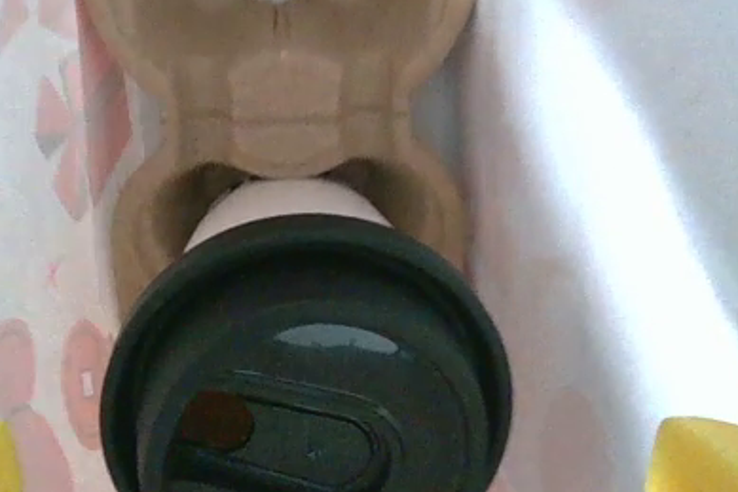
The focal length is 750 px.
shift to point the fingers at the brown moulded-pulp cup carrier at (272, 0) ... 1.6 centimeters to the left, 2.3 centimeters up.
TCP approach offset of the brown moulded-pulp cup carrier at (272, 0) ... 14.9 centimeters.
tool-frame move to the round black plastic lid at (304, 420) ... 0.5 centimeters to the left, 3.7 centimeters down, 4.3 centimeters forward.
